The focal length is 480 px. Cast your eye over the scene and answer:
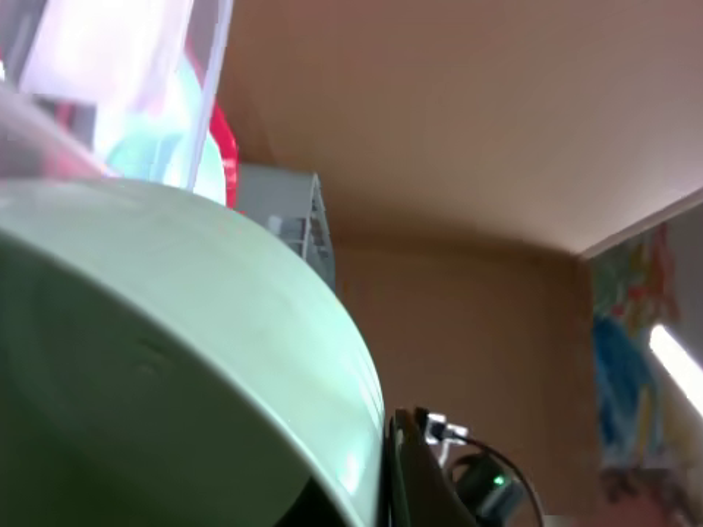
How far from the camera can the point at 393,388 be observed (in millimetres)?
1158

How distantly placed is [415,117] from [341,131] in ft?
0.373

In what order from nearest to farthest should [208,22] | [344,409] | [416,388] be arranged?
[344,409], [208,22], [416,388]

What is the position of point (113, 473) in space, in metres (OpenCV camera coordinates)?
(-0.062, 0.055, 0.128)

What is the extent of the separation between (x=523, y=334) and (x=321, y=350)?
1.183 metres

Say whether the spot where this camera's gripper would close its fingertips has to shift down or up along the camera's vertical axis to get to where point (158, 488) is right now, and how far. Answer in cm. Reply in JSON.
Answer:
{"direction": "down", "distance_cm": 2.5}

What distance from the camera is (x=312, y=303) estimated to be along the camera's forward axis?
9.0cm

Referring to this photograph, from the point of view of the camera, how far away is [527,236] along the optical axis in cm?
106.3

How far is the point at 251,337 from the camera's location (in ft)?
0.225

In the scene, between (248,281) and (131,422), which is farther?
(131,422)

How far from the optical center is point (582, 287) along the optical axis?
3.876 ft

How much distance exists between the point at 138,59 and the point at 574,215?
91.6 cm

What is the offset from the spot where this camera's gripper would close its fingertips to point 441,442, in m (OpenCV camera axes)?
(0.113, 0.200, 0.517)

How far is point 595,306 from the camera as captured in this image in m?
1.153

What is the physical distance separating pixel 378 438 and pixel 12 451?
9.6 cm

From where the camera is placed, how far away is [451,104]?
63.9 centimetres

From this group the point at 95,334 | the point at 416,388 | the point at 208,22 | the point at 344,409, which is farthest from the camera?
the point at 416,388

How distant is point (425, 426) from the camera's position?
0.603 metres

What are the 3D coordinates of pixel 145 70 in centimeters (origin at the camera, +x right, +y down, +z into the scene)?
(-8.8, -8.3, 20.9)

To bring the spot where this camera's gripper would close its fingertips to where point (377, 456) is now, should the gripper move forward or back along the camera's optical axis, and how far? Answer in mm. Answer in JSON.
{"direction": "back", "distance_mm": 20}

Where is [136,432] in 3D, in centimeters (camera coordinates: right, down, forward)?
(-5.4, 4.3, 12.4)

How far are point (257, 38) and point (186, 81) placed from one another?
38.6 centimetres

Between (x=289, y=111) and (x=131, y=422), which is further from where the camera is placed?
(x=289, y=111)

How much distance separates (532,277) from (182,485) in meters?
1.185

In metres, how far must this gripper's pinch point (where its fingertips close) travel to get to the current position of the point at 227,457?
0.048

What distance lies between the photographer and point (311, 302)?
0.090 metres

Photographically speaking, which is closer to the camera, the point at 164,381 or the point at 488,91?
the point at 164,381
